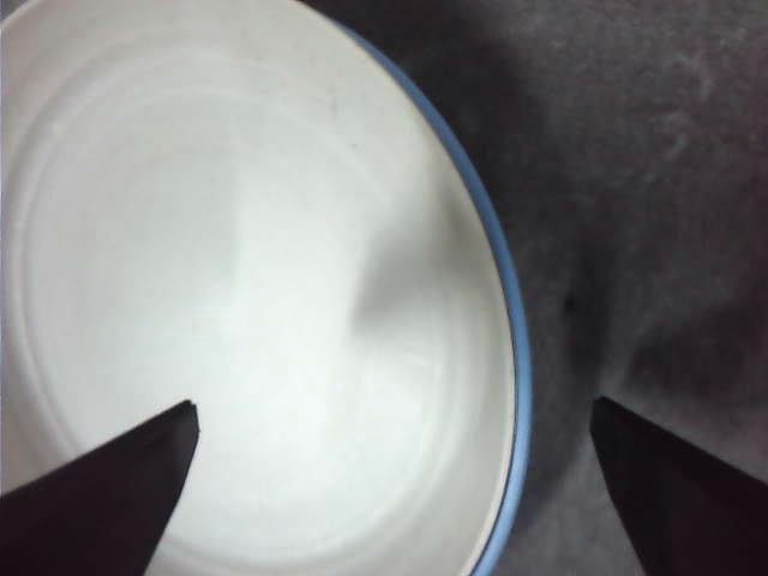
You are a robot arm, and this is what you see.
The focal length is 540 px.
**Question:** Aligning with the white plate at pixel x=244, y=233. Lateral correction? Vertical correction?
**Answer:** 1.9 inches left, 1.0 inches up

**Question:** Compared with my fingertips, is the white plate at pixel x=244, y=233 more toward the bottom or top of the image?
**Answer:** top

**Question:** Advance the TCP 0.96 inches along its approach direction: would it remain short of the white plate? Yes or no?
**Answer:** yes

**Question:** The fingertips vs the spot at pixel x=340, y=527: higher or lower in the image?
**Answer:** higher

